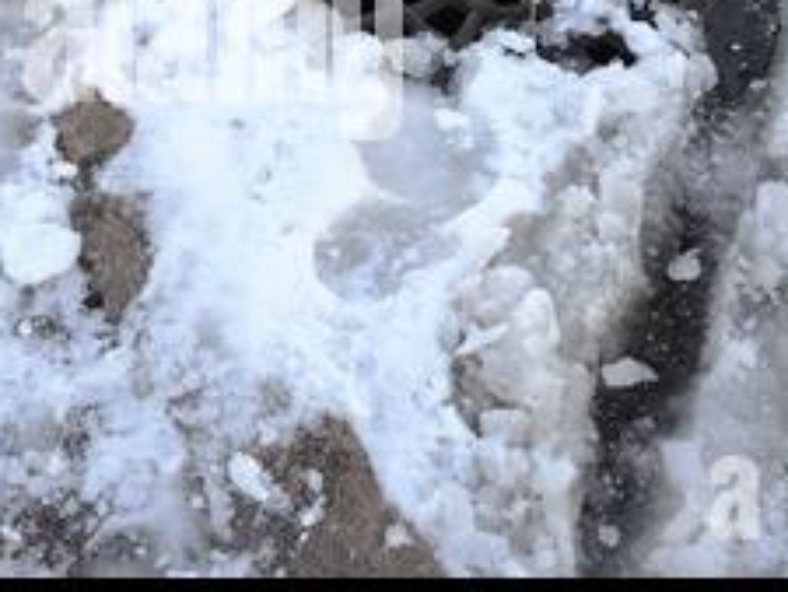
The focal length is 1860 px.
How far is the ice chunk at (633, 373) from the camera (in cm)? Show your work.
Endpoints: (601, 382), (655, 369)
True size ≈ 9.4 cm
Apparent size = √((655 - 601)² + (382 - 369)²) = 56 px
Depth = focal length × true size / apparent size = 1860 × 9.4 / 56 = 312.2 cm
